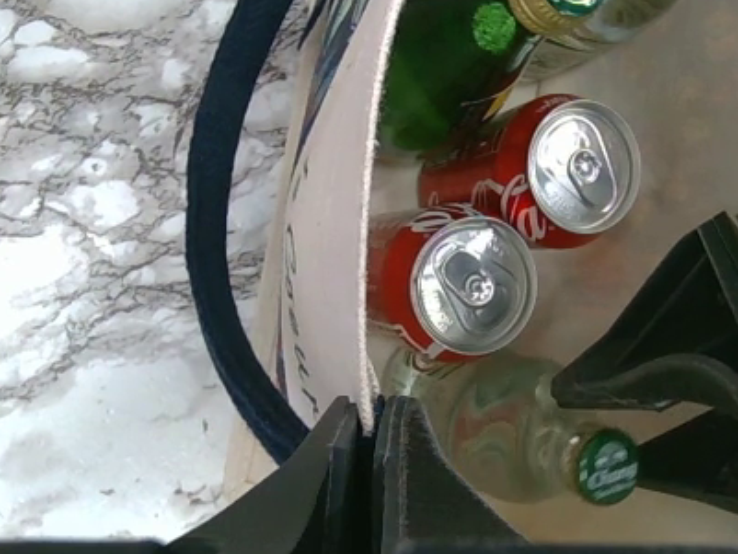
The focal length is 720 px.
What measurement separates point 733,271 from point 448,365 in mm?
135

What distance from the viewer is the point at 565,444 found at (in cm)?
24.6

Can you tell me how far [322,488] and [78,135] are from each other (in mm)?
299

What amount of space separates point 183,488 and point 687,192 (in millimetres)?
282

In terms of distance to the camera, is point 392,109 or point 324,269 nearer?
point 324,269

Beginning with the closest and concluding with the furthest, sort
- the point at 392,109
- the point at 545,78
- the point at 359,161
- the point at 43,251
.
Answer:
the point at 359,161 → the point at 392,109 → the point at 43,251 → the point at 545,78

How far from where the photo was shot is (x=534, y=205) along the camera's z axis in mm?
287

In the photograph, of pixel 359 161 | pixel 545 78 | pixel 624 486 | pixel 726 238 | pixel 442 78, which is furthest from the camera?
pixel 545 78

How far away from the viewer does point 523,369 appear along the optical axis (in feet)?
0.948

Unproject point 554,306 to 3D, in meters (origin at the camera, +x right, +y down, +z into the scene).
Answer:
(0.098, 0.016, 0.377)

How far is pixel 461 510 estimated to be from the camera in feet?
0.277

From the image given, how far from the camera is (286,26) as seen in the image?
0.373m

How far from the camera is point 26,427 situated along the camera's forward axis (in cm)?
34.2

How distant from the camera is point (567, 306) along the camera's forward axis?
0.371 metres

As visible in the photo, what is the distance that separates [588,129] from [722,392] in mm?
151

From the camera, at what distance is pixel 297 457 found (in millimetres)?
107

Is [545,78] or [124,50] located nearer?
[124,50]

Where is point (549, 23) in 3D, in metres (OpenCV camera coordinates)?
(0.053, -0.074, 0.214)

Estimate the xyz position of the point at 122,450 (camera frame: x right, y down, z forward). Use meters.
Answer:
(-0.120, 0.085, 0.354)

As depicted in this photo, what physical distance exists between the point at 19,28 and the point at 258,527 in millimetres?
328

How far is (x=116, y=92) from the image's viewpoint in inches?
13.82

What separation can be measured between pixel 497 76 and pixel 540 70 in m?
0.119
